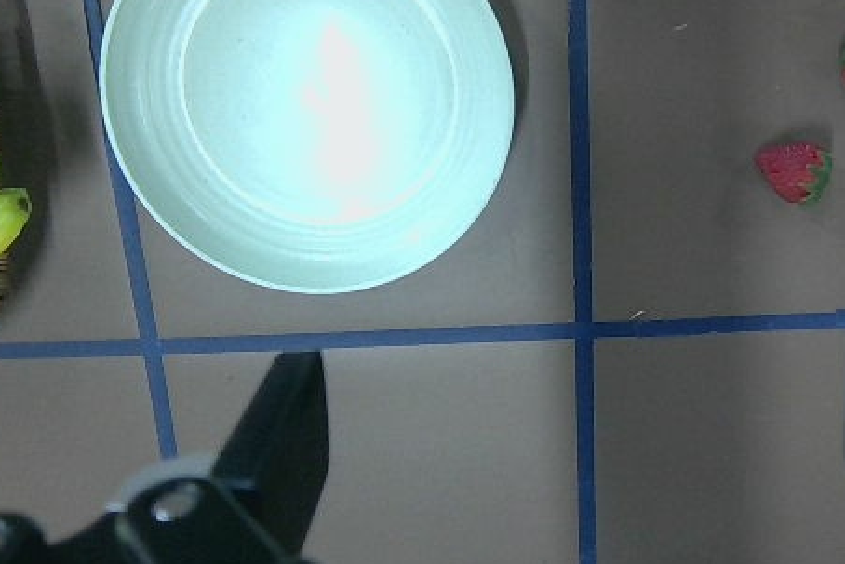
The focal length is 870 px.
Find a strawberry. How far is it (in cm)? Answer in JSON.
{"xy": [795, 168], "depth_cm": 42.8}
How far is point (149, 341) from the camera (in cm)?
47.9
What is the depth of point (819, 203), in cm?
45.7
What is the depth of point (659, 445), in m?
0.497
